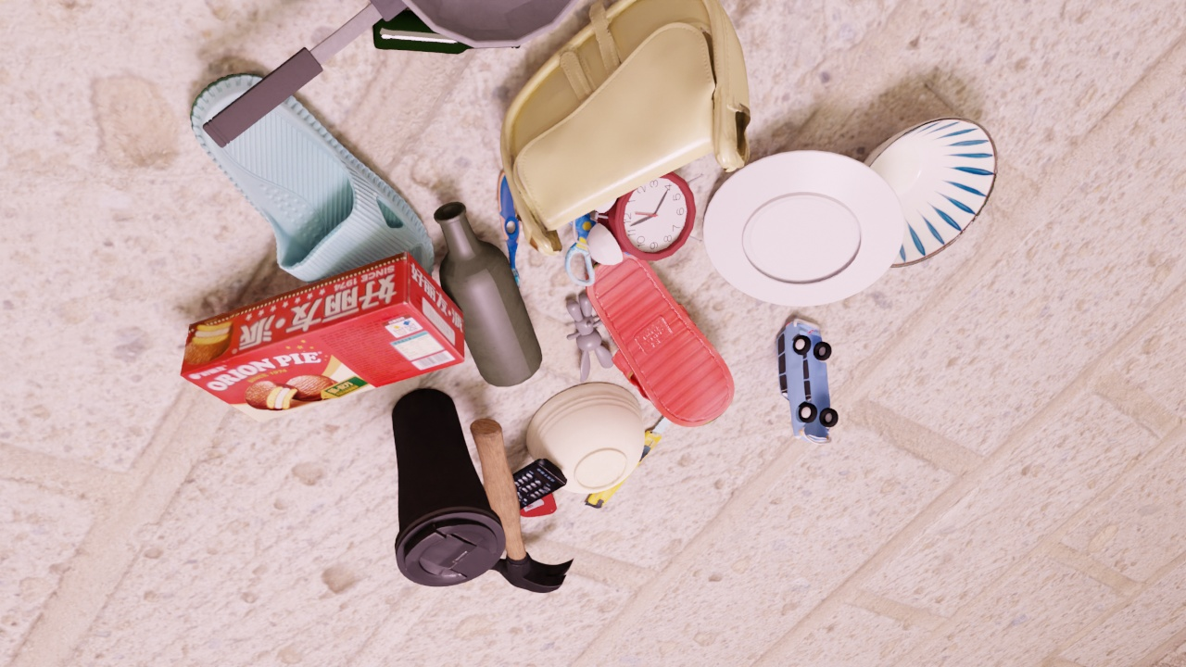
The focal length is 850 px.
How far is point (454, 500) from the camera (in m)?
0.837
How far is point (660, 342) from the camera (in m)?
0.933
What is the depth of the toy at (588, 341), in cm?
95.8
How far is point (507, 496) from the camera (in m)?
1.002
